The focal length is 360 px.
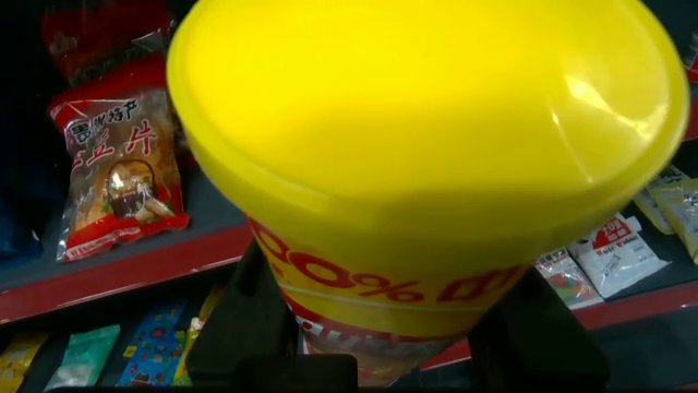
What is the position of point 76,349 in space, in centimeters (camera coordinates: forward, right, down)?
(87.6, -67.2, 35.7)

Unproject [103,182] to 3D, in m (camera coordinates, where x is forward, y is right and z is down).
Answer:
(0.444, -0.309, -0.028)

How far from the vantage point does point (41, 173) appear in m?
0.60

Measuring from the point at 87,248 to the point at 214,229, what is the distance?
0.18 m

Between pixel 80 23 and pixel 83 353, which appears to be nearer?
pixel 80 23

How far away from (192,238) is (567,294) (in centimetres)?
63.7

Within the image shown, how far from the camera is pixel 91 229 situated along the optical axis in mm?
446

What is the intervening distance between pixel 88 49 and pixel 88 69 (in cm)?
2.9

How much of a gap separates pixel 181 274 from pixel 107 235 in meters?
0.11

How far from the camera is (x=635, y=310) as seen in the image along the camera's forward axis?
2.104 ft

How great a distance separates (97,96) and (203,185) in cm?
19.6

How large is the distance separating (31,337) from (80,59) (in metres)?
0.80

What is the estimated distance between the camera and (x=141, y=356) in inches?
32.09

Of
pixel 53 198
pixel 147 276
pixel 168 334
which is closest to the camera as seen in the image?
pixel 147 276

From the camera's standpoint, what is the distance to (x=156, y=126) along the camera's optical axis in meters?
0.47

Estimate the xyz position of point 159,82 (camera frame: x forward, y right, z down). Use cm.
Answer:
(50.3, -26.9, -17.4)

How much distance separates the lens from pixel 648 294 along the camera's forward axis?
0.63 metres

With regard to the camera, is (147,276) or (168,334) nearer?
(147,276)

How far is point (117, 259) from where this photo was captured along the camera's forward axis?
43.1cm

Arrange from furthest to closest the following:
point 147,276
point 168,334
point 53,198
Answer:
point 168,334 > point 53,198 > point 147,276

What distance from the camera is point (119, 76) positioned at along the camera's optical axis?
502 mm

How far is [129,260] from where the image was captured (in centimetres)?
42.9
